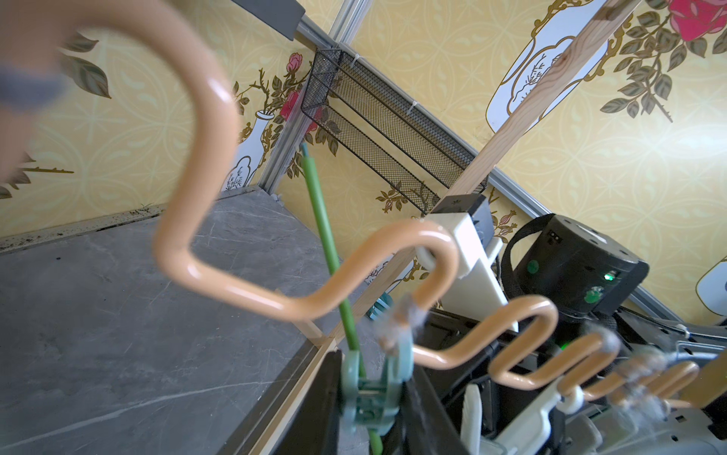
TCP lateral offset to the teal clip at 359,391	Left 0.2 cm
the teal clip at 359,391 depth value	7.9 cm
